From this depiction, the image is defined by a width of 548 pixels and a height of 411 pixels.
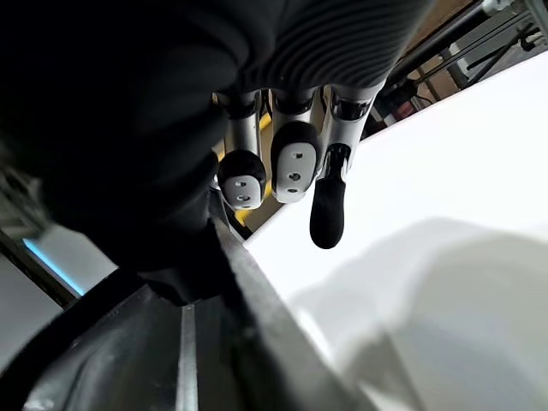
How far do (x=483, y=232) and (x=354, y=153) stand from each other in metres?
0.100

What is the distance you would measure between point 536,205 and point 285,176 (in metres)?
0.143

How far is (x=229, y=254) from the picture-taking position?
62 millimetres

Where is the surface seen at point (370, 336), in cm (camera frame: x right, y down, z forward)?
(6.1, 7.0, 15.3)

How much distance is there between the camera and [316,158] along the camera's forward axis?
0.121m

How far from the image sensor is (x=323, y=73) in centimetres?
6.5

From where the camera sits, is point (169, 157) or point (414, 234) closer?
point (169, 157)

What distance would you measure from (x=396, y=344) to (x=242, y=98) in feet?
0.523

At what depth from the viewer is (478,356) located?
0.126 metres

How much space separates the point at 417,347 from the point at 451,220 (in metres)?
0.080

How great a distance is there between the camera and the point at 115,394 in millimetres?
52

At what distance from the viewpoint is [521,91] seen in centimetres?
11.5

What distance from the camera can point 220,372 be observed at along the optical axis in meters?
0.046

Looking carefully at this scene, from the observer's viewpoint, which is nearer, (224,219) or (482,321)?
(224,219)

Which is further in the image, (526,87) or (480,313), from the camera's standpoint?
(480,313)

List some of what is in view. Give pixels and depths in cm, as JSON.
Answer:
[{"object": "housing", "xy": [128, 359], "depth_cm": 5.6}]

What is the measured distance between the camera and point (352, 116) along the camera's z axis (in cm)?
11.0

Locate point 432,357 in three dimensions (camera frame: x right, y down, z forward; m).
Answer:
(0.087, 0.073, 0.134)
